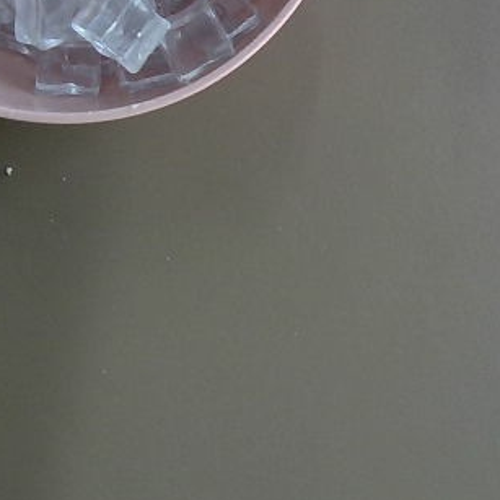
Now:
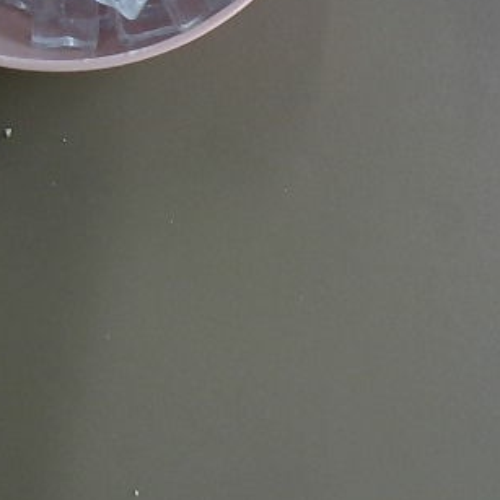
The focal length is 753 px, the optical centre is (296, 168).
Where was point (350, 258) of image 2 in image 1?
[342, 295]
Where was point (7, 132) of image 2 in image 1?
[8, 171]
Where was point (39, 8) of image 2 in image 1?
[43, 56]
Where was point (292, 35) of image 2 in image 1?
[287, 78]
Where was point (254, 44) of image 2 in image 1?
[250, 87]
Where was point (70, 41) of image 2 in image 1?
[73, 88]
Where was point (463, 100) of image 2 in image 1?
[452, 142]
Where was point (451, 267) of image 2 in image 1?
[440, 305]
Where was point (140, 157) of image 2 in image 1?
[138, 195]
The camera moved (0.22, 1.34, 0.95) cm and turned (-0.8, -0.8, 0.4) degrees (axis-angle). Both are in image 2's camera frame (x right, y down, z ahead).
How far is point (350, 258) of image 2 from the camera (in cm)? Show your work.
In image 1: (342, 295)
Lens distortion: small
With the camera's turn undone = (342, 295) rotated by (0.8, 0.8, -0.4) degrees = (353, 284)
Shift in y = 284 − 258 = 26 px
Pixels from centre = 284 − 168 = 116 px
Depth = (focal length × move down − pixels from centre × move ahead) ÷ shift = (753 × 1.34 − 116 × 0.95) ÷ 26 = (1009.02 − 110.2) ÷ 26 = 898.82 ÷ 26 = 34.6 cm
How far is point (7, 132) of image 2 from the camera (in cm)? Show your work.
In image 1: (8, 171)
Lens distortion: small
With the camera's turn undone = (8, 171) rotated by (0.8, 0.8, -0.4) degrees = (20, 162)
Shift in y = 162 − 132 = 30 px
Pixels from centre = 162 − 168 = -6 px
Depth = (focal length × move down − pixels from centre × move ahead) ÷ shift = (753 × 1.34 − (-6) × 0.95) ÷ 30 = (1009.02 − (-5.7)) ÷ 30 = 1014.72 ÷ 30 = 33.8 cm
